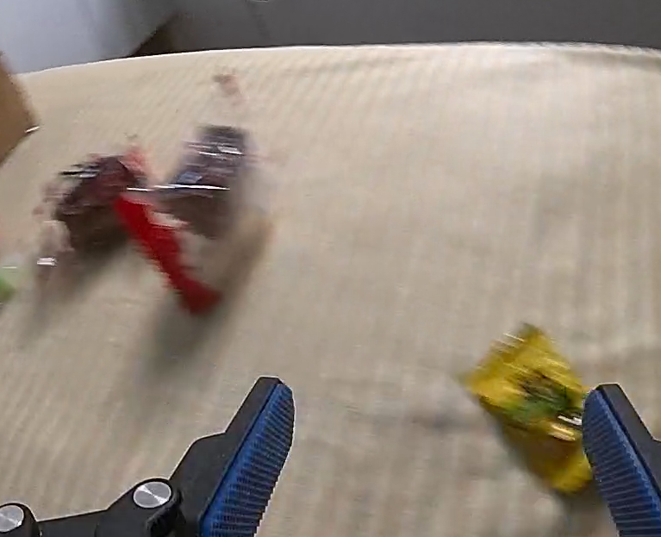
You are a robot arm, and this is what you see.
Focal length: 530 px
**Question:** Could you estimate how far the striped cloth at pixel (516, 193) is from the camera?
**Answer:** The striped cloth at pixel (516, 193) sits about 19.6cm away.

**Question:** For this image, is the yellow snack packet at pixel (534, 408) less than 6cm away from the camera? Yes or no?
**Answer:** No

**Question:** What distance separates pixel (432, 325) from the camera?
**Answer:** Pixel (432, 325) sits about 17.2cm away.

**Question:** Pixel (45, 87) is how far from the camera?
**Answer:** About 37.3cm.

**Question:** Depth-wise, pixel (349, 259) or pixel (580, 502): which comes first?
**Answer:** It looks like pixel (580, 502) is nearer.

